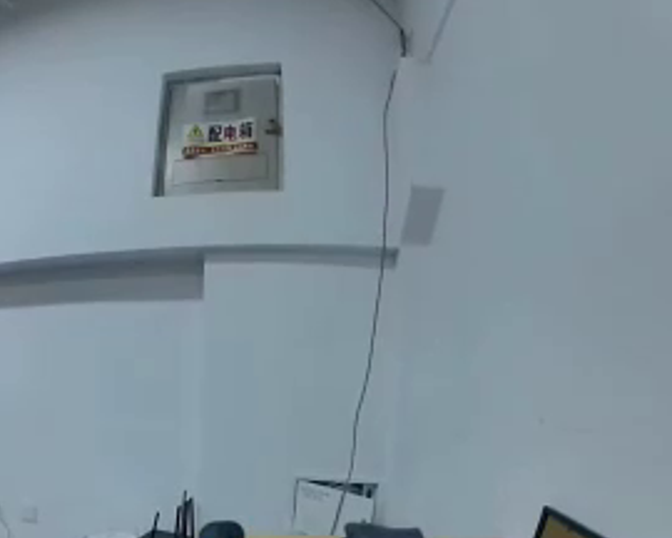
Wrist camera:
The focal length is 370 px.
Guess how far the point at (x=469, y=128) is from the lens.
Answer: Somewhere near 108.0 centimetres.
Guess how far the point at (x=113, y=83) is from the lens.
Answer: Somewhere near 143.7 centimetres.
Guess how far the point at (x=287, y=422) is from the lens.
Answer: Somewhere near 119.2 centimetres.
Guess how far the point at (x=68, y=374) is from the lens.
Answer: Somewhere near 119.8 centimetres.
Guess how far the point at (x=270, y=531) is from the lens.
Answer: Somewhere near 107.7 centimetres.
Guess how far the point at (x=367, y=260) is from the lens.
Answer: Somewhere near 137.7 centimetres.
